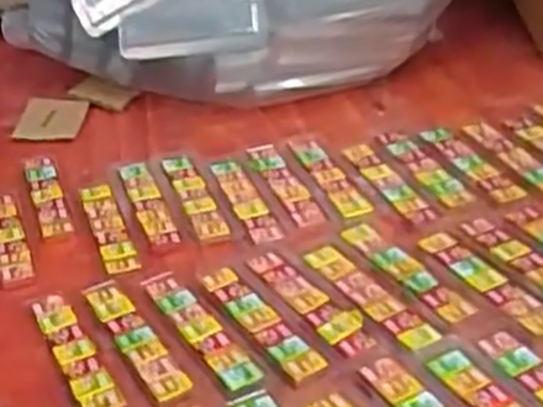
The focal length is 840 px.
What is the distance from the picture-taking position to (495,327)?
22.23 inches

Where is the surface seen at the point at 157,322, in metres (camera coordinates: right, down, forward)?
(-0.078, 0.081, 0.566)

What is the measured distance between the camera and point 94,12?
797mm

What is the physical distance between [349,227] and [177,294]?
0.485 ft

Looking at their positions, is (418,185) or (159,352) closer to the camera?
(159,352)

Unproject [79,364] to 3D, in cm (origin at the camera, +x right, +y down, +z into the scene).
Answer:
(-12.4, 10.4, 53.0)

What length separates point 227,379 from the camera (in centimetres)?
52.6

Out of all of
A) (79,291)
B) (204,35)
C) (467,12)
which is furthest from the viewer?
(467,12)

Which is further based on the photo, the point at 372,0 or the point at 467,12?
the point at 467,12

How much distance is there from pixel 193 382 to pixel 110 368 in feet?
0.182

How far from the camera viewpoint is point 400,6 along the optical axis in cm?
80.0

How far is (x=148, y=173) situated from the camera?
71.6cm

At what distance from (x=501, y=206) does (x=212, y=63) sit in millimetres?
303

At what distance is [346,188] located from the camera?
2.289ft

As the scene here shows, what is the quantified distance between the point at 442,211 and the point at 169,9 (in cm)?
31.8

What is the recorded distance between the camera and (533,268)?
2.026ft

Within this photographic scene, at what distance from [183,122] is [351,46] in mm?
173

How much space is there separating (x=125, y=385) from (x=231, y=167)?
0.261 meters

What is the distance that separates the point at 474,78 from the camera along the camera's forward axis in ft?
3.014

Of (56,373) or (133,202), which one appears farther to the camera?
(133,202)

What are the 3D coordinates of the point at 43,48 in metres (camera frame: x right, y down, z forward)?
(-0.237, -0.161, 0.862)

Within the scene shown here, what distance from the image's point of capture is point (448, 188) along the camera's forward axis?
70.3cm

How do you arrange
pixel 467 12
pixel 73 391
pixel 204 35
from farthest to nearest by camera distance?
pixel 467 12 → pixel 204 35 → pixel 73 391
